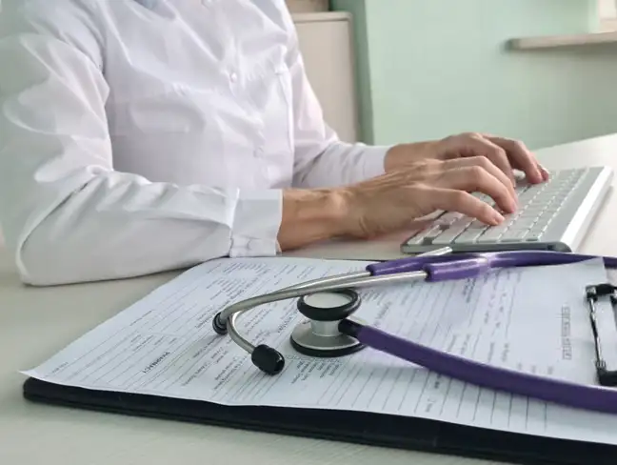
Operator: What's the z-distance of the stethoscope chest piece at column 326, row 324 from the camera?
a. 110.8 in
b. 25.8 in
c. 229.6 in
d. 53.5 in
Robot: b. 25.8 in
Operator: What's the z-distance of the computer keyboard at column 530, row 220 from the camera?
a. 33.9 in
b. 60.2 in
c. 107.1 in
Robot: a. 33.9 in
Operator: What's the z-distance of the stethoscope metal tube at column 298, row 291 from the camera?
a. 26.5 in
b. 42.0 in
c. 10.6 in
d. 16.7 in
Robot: a. 26.5 in
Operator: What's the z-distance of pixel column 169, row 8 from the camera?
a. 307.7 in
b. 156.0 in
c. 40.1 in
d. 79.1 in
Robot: c. 40.1 in
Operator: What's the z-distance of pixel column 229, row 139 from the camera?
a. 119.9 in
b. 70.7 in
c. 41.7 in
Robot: c. 41.7 in
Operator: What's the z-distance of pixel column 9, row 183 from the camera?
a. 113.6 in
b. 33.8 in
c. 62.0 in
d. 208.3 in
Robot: b. 33.8 in
